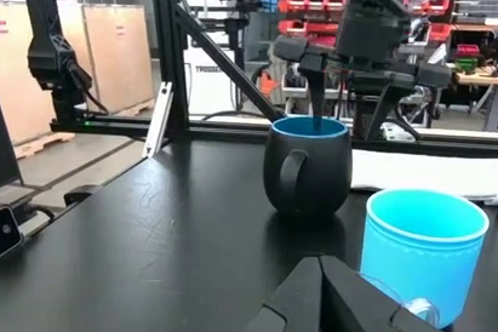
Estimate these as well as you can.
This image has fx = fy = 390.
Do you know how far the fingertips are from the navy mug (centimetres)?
31.1 cm
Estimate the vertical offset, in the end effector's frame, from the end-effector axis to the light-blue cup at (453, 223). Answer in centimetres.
Down: 6.7 cm
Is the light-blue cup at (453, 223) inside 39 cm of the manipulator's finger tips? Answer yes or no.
Yes
